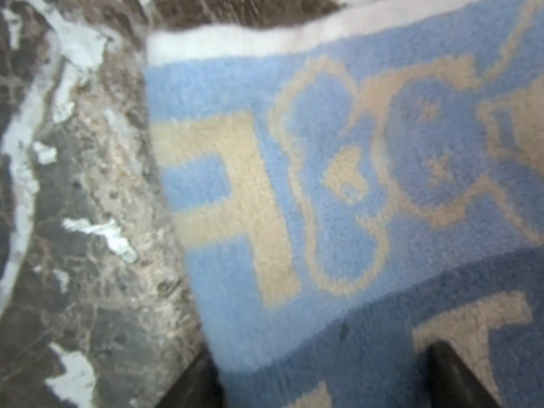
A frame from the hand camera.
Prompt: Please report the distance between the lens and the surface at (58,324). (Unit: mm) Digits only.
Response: 106

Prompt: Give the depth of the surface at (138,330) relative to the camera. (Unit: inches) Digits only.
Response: 4.1

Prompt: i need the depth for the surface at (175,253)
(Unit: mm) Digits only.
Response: 102

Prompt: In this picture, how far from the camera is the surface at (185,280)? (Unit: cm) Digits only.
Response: 10.3

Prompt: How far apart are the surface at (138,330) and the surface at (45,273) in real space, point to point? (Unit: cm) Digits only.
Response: 2.8

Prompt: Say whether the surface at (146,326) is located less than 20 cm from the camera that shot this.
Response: Yes

